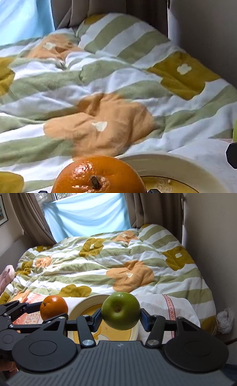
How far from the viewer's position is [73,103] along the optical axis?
2.377 ft

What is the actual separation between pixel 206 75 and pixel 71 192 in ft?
2.441

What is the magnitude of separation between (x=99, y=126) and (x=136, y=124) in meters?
0.099

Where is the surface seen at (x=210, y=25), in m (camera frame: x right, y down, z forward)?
(0.414, -0.331, 1.065)

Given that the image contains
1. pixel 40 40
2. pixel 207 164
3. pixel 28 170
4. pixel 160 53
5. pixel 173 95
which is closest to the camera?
pixel 207 164

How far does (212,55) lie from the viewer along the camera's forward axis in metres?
1.108

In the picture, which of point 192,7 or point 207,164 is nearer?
point 207,164

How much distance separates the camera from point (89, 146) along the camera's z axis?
0.591 meters

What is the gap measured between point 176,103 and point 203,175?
45.4 centimetres

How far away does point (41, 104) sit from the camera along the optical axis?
27.97 inches

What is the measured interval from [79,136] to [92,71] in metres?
0.263

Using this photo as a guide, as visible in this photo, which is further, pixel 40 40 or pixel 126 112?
pixel 40 40

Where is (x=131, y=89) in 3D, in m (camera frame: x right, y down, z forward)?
(0.036, -0.021, 0.742)

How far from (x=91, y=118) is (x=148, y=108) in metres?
0.160

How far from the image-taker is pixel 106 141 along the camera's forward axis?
23.72 inches

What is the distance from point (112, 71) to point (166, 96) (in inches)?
7.52

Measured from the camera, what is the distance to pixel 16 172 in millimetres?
530

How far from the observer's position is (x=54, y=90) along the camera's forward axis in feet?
2.416

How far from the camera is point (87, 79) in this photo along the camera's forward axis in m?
0.790

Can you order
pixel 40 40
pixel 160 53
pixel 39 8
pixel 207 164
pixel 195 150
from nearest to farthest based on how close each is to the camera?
pixel 207 164 < pixel 195 150 < pixel 160 53 < pixel 40 40 < pixel 39 8

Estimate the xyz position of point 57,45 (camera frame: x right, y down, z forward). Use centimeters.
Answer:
(-25.2, -22.1, 104.2)

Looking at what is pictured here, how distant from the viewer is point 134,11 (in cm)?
131.4

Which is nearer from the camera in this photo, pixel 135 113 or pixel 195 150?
pixel 195 150
